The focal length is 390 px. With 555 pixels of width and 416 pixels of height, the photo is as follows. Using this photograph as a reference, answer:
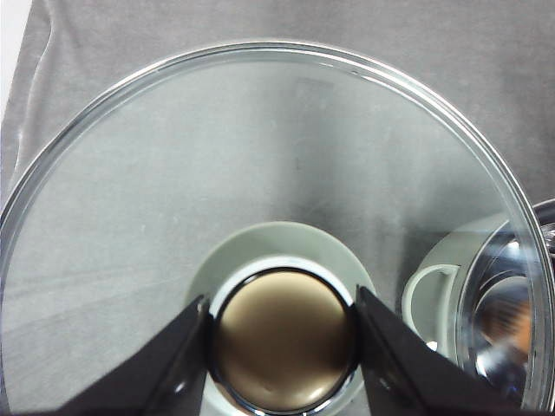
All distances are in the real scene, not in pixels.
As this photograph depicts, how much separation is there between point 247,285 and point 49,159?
0.11 m

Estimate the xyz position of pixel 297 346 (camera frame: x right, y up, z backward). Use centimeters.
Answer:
(0.2, -3.5, -9.9)

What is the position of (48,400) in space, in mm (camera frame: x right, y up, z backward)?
(-244, -197, -400)

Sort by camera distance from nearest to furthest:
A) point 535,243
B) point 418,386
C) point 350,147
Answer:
point 418,386, point 535,243, point 350,147

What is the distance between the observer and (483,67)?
0.51 metres

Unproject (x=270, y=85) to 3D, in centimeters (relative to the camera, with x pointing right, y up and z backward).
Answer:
(-2.3, 15.4, -49.8)

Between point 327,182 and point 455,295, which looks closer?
point 455,295

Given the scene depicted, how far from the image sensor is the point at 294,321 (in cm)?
10.1

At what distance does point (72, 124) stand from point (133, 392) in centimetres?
13.2

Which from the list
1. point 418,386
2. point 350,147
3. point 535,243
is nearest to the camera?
point 418,386

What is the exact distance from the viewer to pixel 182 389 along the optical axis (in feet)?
0.27

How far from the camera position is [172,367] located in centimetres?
7.6

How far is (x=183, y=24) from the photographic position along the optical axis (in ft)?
1.70

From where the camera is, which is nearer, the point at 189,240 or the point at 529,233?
the point at 529,233

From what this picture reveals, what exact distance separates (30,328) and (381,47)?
52.9 centimetres

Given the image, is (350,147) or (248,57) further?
(350,147)

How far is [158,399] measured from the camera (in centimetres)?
6.9

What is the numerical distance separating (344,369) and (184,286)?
1.186ft

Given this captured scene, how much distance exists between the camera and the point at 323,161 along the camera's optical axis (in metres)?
0.48

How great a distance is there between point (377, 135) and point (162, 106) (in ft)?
0.88

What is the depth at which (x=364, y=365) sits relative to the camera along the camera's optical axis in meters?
0.10

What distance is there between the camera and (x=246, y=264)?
0.354ft

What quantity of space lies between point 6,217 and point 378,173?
0.39m
